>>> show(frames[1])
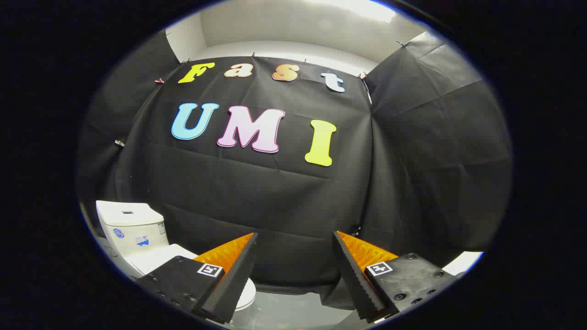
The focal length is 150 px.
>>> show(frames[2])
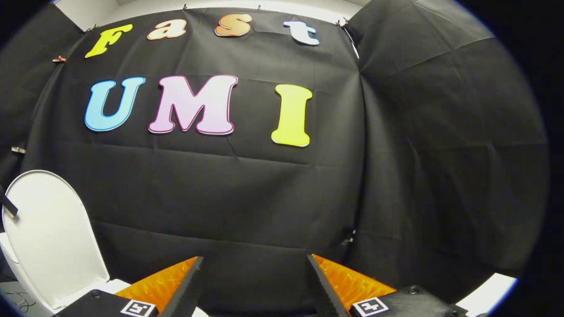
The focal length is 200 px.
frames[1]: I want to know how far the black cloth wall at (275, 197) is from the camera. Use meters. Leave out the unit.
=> 0.731
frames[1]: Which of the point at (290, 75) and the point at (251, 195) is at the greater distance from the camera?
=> point at (290, 75)
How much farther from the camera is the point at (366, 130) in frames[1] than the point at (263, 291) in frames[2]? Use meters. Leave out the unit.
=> 0.234
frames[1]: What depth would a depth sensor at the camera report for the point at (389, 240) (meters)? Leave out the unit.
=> 0.591
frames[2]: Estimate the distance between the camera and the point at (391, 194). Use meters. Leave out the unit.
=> 0.693
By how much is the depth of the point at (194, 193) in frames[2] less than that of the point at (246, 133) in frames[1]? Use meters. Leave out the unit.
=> 0.104
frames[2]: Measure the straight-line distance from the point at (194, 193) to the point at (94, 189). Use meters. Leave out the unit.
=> 0.467
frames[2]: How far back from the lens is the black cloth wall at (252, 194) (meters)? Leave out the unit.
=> 0.707
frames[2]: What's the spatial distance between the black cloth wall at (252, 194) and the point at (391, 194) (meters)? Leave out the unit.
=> 0.527
